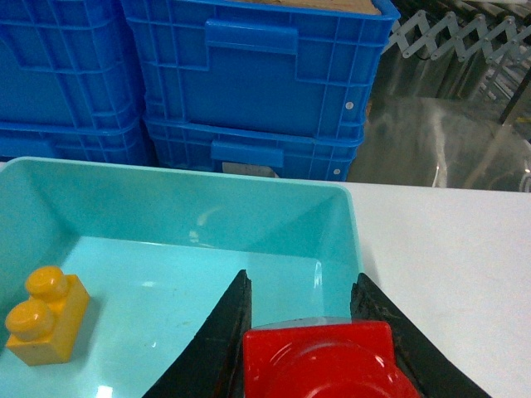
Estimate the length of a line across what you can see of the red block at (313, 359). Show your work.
Actual size ~ 3.1 cm
Edges: (243, 359), (395, 359)
Apparent size = 395 - 243 = 152 px
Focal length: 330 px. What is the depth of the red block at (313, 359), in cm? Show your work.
Depth = focal length * actual size / apparent size = 330 * 3.1 / 152 = 6.7 cm
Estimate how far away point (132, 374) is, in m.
0.265
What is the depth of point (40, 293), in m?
0.255
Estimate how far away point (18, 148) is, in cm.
44.7
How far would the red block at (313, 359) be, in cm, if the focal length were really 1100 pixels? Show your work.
Depth = focal length * actual size / apparent size = 1100 * 3.1 / 152 = 22.4 cm
